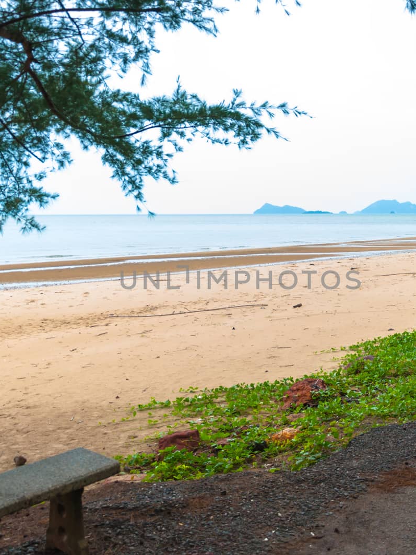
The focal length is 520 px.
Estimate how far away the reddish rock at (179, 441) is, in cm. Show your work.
Edges: (158, 441), (200, 441)
Physical size ≈ 34.6 cm
Apparent size = 200 - 158 = 42 px
Distance from the camera = focal length · physical size / apparent size = 520 · 34.6 / 42 = 428.4 cm
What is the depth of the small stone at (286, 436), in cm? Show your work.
Edges: (272, 441), (298, 429)
Physical size ≈ 23.4 cm
Apparent size = √((298 - 272)² + (441 - 429)²) = 29 px
Distance from the camera = focal length · physical size / apparent size = 520 · 23.4 / 29 = 419.6 cm
